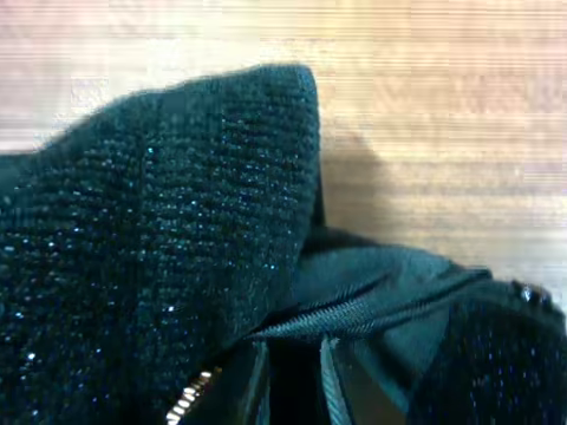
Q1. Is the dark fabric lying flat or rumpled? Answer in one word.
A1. Rumpled

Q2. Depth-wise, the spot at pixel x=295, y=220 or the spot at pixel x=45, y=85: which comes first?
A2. spot at pixel x=295, y=220

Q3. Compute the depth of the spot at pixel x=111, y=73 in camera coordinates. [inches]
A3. 6.9

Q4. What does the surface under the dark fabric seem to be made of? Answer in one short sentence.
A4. It seems to be made of wood or a wood-look material.

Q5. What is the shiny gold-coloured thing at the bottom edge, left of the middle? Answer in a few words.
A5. Probably zip teeth

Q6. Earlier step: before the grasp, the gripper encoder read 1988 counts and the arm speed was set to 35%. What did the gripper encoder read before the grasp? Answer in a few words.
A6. 1988 counts

